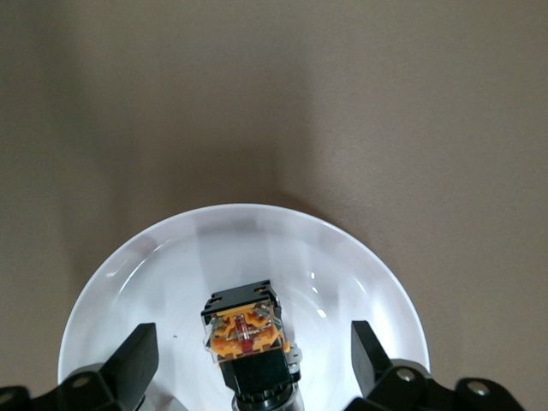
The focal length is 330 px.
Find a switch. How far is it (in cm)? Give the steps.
Pixel: (246, 329)
Opposite edges: (217, 364), (285, 334)
Span in pixels = sqrt((285 - 217)^2 + (364 - 334)^2) = 74 px
Real span: about 3.4 cm
Distance from the camera = focal length * real span / span in pixels = 330 * 3.4 / 74 = 15.2 cm
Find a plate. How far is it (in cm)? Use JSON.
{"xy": [360, 275], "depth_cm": 16.8}
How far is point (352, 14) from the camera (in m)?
0.163
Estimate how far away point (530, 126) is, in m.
0.169
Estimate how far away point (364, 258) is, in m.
0.162
